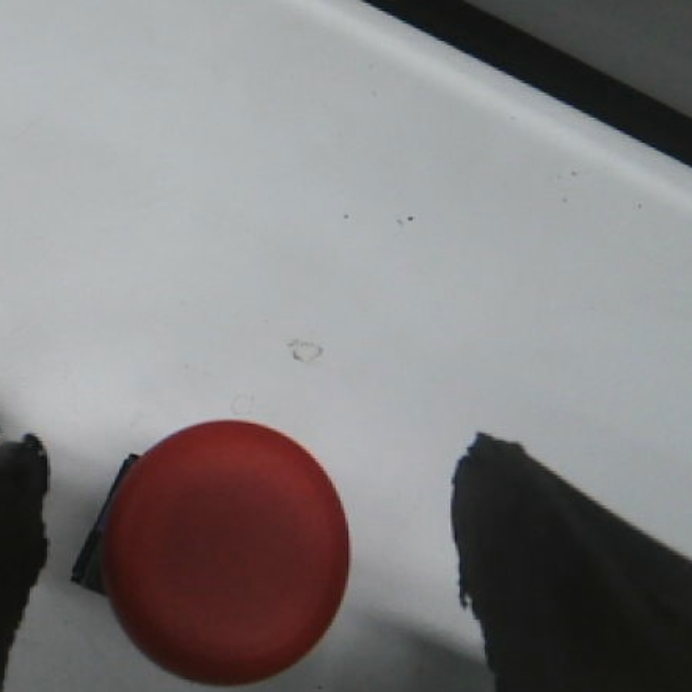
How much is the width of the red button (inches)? 1.5 inches.
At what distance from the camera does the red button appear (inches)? 4.6 inches.
